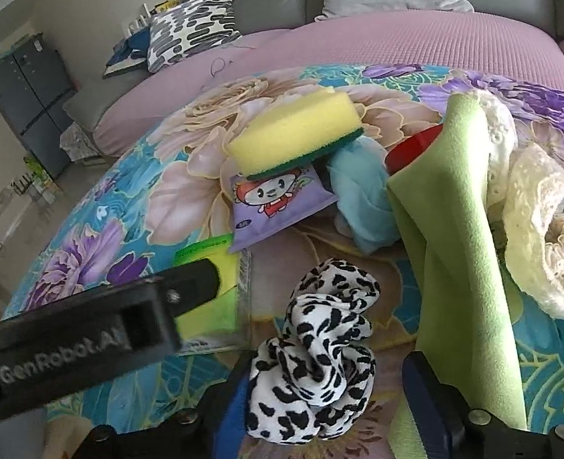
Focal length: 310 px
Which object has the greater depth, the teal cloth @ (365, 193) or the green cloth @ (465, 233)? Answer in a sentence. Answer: Between the teal cloth @ (365, 193) and the green cloth @ (465, 233), the greater distance from the camera belongs to the teal cloth.
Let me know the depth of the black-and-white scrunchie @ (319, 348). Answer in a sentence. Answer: Along the camera's viewing axis, the black-and-white scrunchie @ (319, 348) is 9.2 cm out.
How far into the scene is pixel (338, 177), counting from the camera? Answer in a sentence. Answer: Pixel (338, 177) has a depth from the camera of 16.1 cm.
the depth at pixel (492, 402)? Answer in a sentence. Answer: The distance between the lens and pixel (492, 402) is 5.5 cm.
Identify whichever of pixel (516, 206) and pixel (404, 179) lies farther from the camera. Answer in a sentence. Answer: Comparing how far pixel (516, 206) and pixel (404, 179) are from the camera, the farther is pixel (404, 179).
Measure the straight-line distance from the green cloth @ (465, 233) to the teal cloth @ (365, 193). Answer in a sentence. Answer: The direct distance between the green cloth @ (465, 233) and the teal cloth @ (365, 193) works out to 7.5 cm.
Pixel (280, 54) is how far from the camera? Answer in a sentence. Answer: Measured from the camera, pixel (280, 54) is 52.9 cm away.
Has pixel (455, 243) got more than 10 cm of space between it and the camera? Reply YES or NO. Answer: NO
